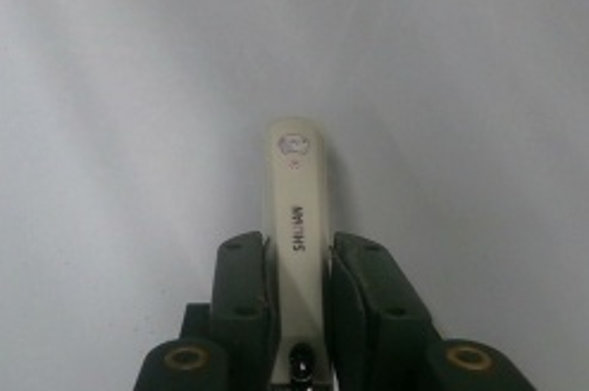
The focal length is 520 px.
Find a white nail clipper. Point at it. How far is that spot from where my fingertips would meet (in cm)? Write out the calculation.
Where the fingertips would meet: at (297, 294), depth ≈ 11.2 cm
White nail clipper: at (296, 163), depth ≈ 10.3 cm
Ahead = object depth - fingertip depth = 10.3 - 11.2 = -0.9 cm
Right of the fingertips ≈ -0.1 cm
Down from the fingertips ≈ -2.6 cm
Distance = sqrt(ahead^2 + right^2 + down^2) = sqrt((-0.9)^2 + (-0.1)^2 + (-2.6)^2) = 2.8 cm
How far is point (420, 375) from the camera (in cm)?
7.2
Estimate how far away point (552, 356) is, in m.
0.13
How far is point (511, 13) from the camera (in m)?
0.15
